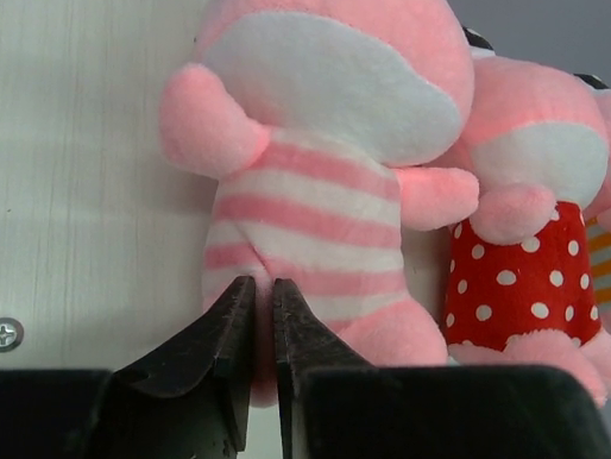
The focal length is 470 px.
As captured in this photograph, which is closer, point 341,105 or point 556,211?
point 341,105

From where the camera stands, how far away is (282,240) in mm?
155

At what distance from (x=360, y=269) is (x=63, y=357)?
106 mm

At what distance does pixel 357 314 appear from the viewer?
16.5 cm

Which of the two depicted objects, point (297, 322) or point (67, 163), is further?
point (67, 163)

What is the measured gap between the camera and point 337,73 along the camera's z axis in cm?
15.0

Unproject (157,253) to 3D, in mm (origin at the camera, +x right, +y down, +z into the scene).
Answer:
(-58, 10, 179)

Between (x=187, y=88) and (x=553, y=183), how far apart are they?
17.8cm

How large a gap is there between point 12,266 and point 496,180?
20.6 centimetres

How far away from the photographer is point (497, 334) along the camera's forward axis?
21.6 centimetres

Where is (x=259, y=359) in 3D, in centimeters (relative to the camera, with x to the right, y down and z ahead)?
(-1.3, 3.7, 13.1)

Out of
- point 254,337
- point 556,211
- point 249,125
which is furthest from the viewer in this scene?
point 556,211

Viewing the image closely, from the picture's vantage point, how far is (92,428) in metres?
0.037

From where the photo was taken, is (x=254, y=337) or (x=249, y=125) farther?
(x=249, y=125)

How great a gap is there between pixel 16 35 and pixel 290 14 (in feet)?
0.360

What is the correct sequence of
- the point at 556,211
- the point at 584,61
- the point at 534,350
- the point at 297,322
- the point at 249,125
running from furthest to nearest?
the point at 584,61 > the point at 556,211 > the point at 534,350 > the point at 249,125 > the point at 297,322

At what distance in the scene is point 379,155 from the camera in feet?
0.558

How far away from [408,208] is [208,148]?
82 mm

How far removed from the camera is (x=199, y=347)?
8.6 centimetres

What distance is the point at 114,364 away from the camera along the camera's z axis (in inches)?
6.30

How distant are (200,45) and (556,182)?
177mm

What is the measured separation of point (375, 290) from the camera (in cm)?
16.8

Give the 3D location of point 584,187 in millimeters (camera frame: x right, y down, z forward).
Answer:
(140, -21, 239)
